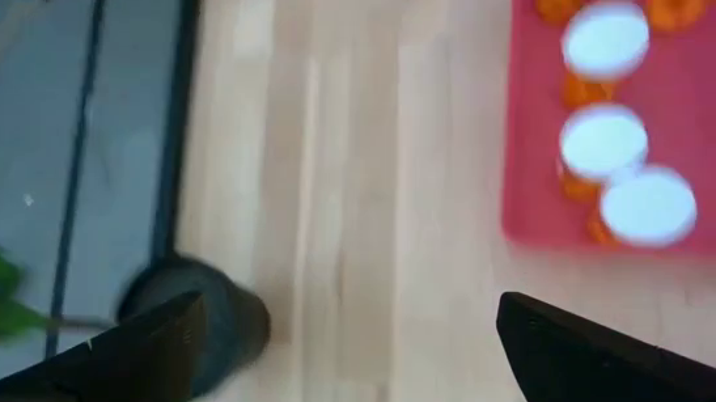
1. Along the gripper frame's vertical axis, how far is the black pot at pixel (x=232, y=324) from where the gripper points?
Down: 109 mm
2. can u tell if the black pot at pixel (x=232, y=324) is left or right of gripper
Left
